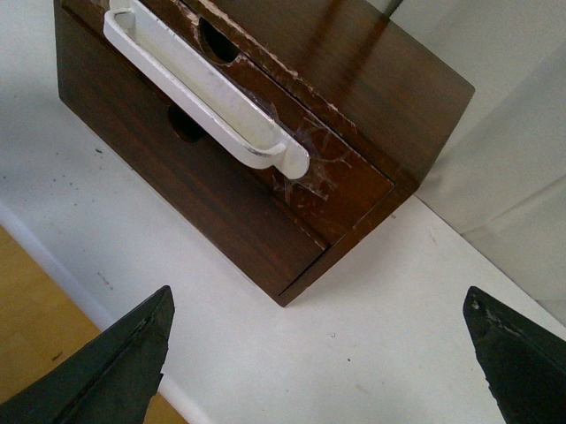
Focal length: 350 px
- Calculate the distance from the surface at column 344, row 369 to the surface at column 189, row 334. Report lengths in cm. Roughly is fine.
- 17 cm
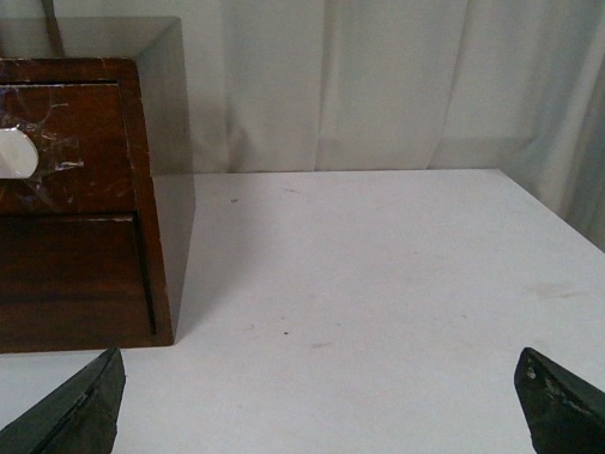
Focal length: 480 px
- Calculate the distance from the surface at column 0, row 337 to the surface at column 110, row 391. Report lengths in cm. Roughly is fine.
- 31 cm
